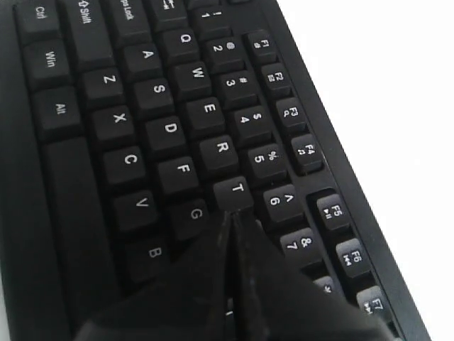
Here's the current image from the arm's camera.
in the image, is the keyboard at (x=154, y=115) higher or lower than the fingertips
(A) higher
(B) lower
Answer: A
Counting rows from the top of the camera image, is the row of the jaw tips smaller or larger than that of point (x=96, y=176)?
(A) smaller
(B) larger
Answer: B
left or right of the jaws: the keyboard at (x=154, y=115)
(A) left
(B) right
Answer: A
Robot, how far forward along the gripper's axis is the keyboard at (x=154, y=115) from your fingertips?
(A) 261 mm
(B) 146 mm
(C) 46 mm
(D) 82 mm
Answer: C
